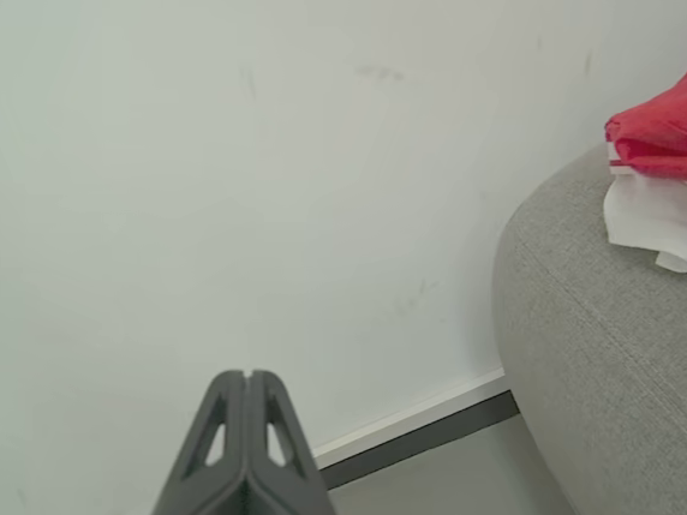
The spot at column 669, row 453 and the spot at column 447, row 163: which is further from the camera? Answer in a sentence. The spot at column 447, row 163 is more distant.
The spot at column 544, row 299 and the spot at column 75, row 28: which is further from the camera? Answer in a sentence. The spot at column 75, row 28 is more distant.
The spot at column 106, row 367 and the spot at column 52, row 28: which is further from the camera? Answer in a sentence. The spot at column 106, row 367 is more distant.
